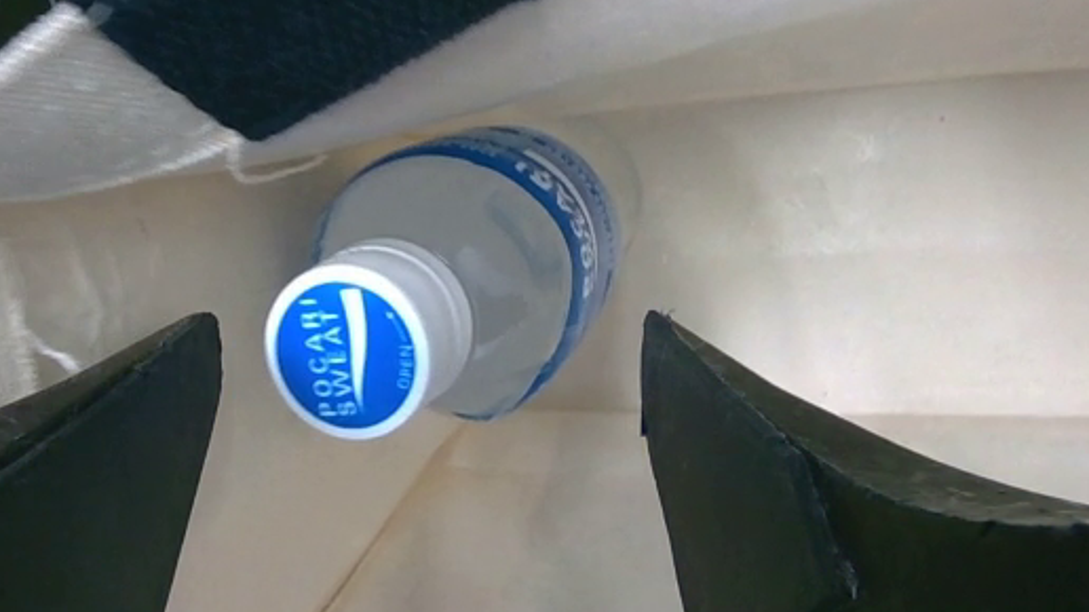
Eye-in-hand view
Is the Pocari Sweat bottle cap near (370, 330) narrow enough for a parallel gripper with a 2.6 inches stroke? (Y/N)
Y
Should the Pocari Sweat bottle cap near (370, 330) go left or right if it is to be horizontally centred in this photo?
right
